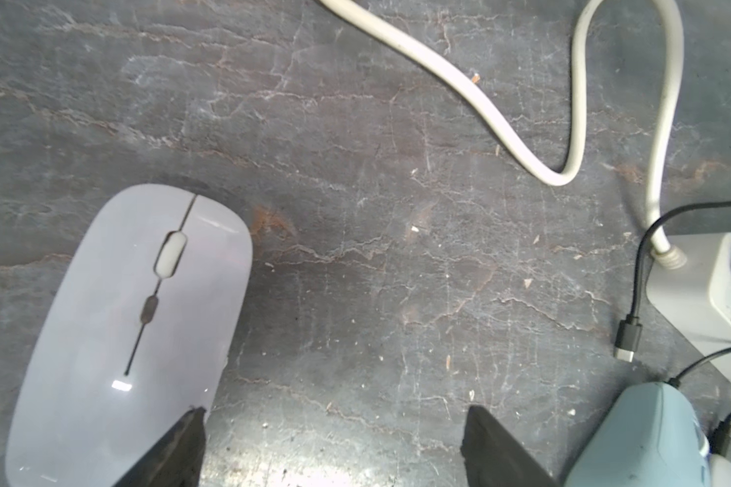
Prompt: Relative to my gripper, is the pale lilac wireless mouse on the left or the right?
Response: Should be left.

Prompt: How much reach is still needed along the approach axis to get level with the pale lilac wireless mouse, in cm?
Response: Still 2.1 centimeters.

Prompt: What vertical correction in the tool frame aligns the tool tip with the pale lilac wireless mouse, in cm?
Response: Moving 1.4 centimeters up aligns it.

